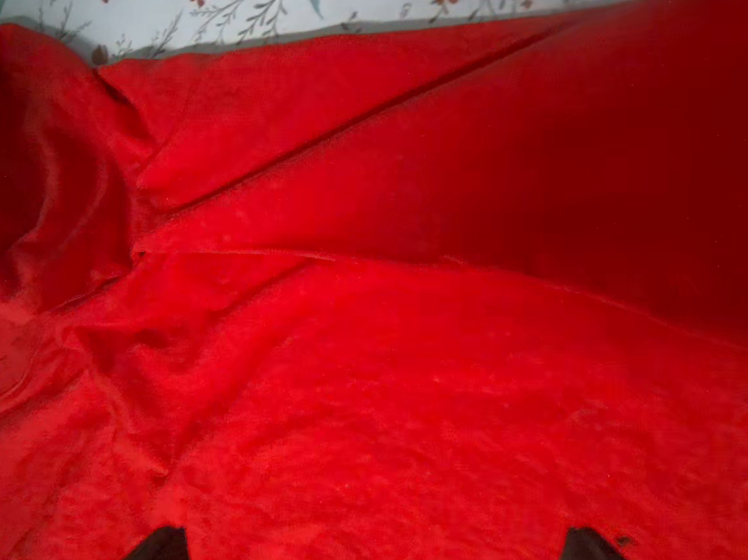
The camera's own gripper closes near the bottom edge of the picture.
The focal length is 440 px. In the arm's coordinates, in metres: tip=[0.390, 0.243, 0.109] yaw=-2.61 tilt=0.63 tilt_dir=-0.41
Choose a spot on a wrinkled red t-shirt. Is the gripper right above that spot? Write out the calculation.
Wrinkled red t-shirt: pixel (449, 394)
Spot straight below the gripper: (463, 439)
Error right in the picture ≈ -0.006 m
Error up in the picture ≈ 0.016 m
Picture right, in the arm's axes = (cos(yaw), sin(yaw)) = (cos(-2.61), sin(-2.61)) = (-0.862, -0.507)
Picture up, in the arm's axes = (-sin(yaw), cos(yaw)) = (0.507, -0.862)
Move = error right × picture right + error up × picture up = -0.006 × (-0.862, -0.507) + 0.016 × (0.507, -0.862) = (0.013, -0.011) m
Goal = tip + move = (0.390, 0.243) + (0.013, -0.011) = (0.403, 0.232) m
Distance to move = √(0.013² + (-0.011)²) = 0.017 m
Lined up (within 0.02 m)? 0.017 < 0.02, so yes
